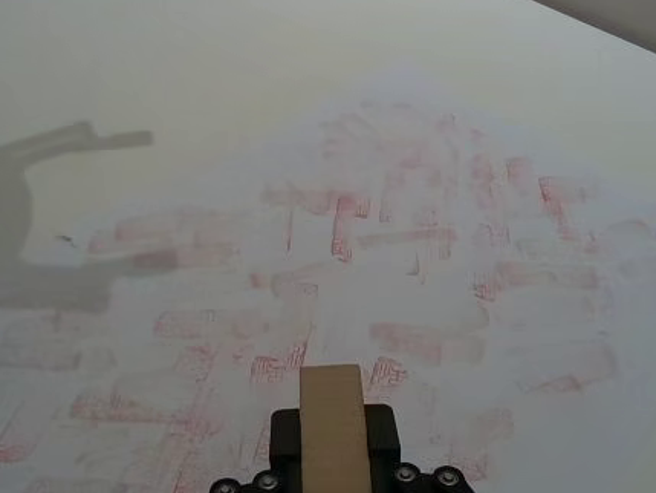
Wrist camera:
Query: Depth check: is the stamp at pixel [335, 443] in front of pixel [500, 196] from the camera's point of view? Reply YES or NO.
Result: YES
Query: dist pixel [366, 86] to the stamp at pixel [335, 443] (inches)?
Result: 9.0
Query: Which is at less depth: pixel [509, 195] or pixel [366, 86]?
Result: pixel [509, 195]
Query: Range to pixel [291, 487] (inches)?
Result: 5.7
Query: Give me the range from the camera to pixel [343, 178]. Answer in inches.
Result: 11.2
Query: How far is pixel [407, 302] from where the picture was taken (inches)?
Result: 9.4
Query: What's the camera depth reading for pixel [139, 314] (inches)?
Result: 8.7
